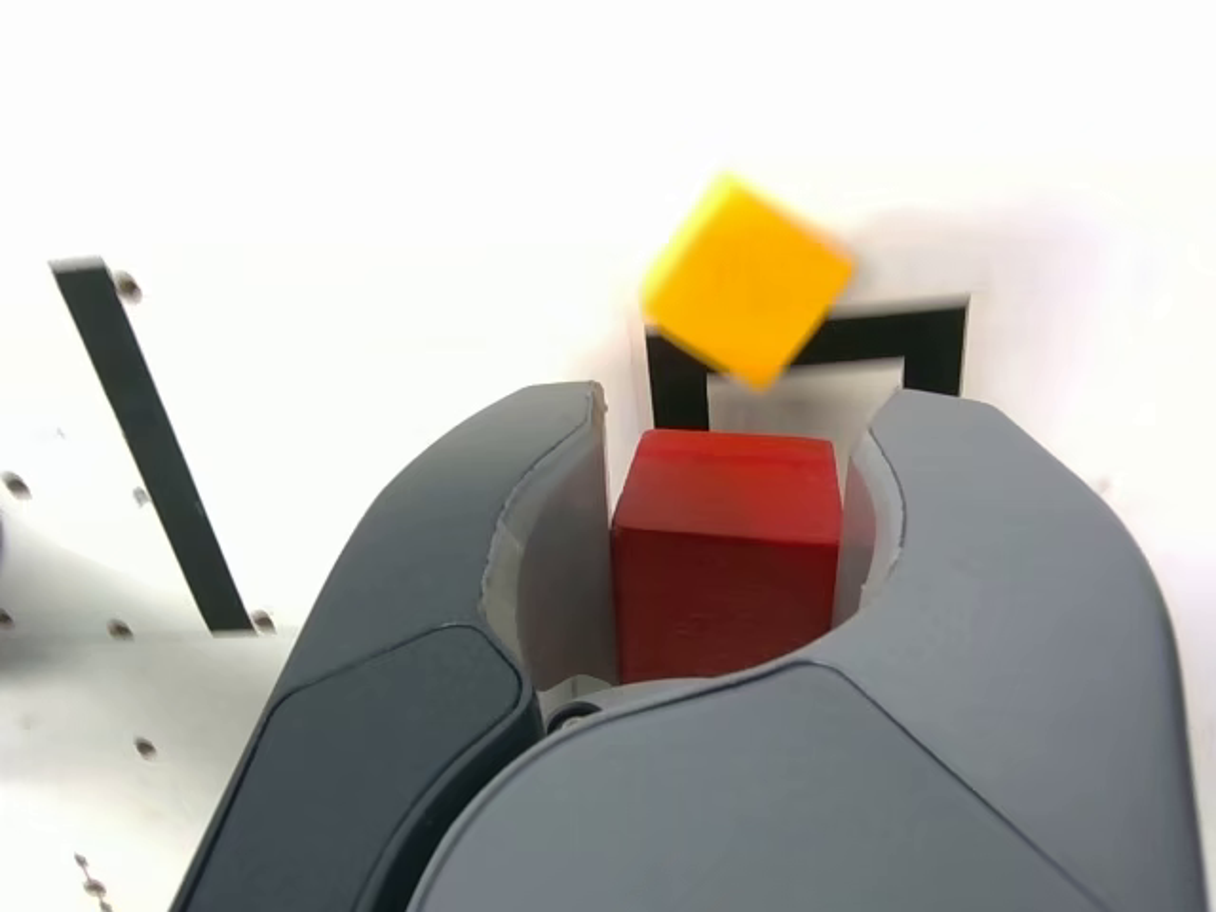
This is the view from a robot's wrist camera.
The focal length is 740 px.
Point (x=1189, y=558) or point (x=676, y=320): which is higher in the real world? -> Point (x=676, y=320).
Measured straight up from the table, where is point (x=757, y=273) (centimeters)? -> ~3.9 cm.
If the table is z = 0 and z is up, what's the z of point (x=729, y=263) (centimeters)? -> ~3.9 cm.
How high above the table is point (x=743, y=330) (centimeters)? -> ~4.0 cm.
